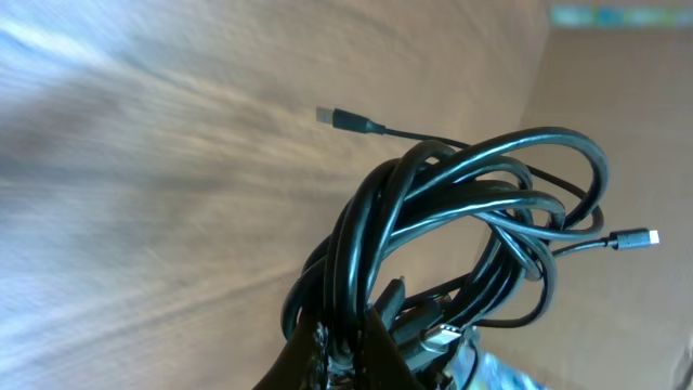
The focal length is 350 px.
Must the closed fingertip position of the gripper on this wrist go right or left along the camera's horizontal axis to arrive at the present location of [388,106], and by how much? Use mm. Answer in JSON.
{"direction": "right", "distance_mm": 51}

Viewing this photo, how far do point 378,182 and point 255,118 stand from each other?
0.229 m

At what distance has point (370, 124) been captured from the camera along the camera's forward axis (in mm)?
416

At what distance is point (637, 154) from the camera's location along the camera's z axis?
725 millimetres

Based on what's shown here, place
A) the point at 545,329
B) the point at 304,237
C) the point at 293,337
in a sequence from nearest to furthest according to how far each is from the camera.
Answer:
1. the point at 293,337
2. the point at 304,237
3. the point at 545,329

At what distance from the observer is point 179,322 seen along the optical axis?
0.302 meters

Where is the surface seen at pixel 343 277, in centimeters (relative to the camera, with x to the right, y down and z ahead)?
(-0.1, 2.0, 8.6)

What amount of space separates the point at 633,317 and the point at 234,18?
0.901 metres

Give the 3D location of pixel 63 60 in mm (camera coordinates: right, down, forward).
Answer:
(-159, -76, 195)

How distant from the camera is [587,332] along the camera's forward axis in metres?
0.767

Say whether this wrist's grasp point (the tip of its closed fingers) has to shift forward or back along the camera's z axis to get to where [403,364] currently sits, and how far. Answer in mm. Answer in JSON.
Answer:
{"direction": "back", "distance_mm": 33}

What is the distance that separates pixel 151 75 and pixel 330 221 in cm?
24.3

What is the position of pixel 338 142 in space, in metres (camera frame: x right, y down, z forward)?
(-0.010, -0.058, 0.385)

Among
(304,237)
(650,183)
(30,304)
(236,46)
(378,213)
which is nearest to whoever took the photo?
(378,213)

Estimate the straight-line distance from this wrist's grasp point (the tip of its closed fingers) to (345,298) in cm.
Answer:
1.3

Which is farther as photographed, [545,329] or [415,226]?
[545,329]

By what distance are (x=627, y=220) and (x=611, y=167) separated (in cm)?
11.7

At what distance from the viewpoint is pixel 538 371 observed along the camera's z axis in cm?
82.9

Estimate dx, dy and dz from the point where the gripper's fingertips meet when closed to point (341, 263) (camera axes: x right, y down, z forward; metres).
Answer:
(-0.001, -0.017, -0.008)

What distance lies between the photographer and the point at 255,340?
1.246 ft

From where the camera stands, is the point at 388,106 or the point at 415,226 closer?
the point at 415,226

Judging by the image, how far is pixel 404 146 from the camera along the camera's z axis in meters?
0.490

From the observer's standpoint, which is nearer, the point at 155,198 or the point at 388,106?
the point at 155,198

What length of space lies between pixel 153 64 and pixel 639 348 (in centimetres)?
95.7

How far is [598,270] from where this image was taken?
2.490 ft

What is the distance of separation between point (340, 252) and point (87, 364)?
10.81 inches

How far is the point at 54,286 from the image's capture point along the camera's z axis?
0.225 meters
